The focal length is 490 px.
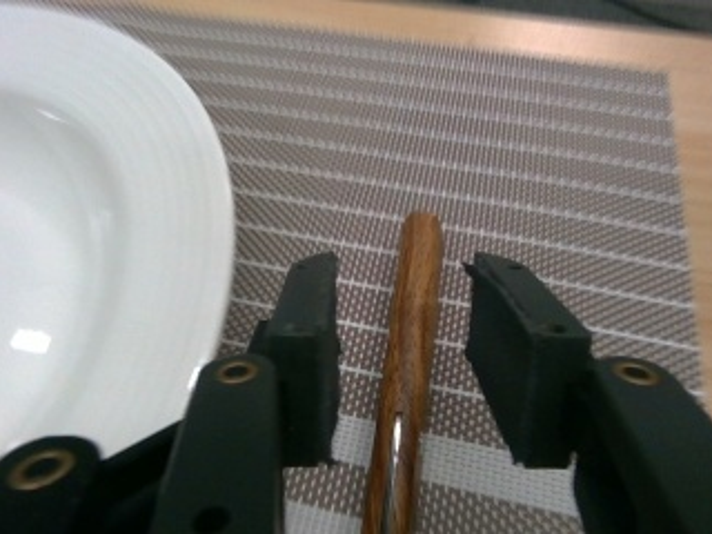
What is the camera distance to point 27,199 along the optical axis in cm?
15.4

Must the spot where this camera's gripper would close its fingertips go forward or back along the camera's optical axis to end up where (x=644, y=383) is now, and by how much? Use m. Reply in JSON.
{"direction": "back", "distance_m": 0.047}

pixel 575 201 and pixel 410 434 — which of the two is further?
pixel 575 201

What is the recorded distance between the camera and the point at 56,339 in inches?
5.16

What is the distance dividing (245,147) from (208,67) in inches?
1.89

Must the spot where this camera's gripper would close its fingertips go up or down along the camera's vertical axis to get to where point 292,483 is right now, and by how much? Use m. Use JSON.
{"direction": "down", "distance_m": 0.046}

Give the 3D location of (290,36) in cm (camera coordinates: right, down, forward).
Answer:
(-2.7, -9.6, 20.2)

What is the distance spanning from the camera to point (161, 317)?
10.7 cm

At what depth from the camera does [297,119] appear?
0.583 feet

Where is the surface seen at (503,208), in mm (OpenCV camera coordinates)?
(48, -19, 155)

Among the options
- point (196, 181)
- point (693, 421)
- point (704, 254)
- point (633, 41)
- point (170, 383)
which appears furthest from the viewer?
point (633, 41)

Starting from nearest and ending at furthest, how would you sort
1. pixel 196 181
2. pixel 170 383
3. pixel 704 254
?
pixel 170 383 → pixel 196 181 → pixel 704 254

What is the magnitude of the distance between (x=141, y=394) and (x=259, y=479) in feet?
0.191

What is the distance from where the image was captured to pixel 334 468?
11.9cm

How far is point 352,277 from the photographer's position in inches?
5.69

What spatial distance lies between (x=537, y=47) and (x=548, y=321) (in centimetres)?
15.8

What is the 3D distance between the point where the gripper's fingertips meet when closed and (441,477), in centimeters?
4.6

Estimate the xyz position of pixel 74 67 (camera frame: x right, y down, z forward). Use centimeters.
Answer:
(-8.7, -6.1, 14.9)

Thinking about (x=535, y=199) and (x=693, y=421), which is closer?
(x=693, y=421)

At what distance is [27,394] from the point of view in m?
0.124

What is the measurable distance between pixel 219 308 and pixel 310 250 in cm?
5.1

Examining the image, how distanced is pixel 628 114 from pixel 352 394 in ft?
0.463

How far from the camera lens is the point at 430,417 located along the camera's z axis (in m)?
0.124

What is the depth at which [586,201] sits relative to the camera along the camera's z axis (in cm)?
15.5

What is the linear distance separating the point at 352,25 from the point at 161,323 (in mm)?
155

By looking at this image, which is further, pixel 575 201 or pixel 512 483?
pixel 575 201

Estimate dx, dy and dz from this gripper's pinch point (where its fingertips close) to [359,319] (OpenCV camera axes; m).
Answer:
(-0.009, 0.008, 0.025)
